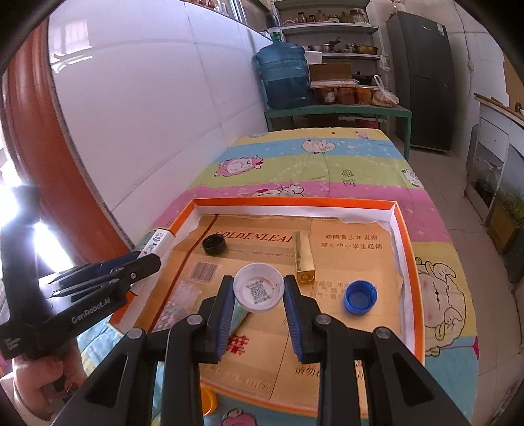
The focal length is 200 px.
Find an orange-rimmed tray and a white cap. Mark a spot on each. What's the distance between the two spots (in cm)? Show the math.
Orange-rimmed tray: at (404, 259), depth ≈ 16.5 cm
White cap: at (259, 292), depth ≈ 11.5 cm
Difference in the image plane ≈ 14.9 cm
Depth difference = 16.5 - 11.5 = 5.0 cm
Total distance = √(difference in the image plane² + depth difference²) = √(14.9² + 5.0²) = 15.7 cm
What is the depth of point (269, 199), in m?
0.267
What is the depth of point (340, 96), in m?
0.836
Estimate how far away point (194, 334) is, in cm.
6.9
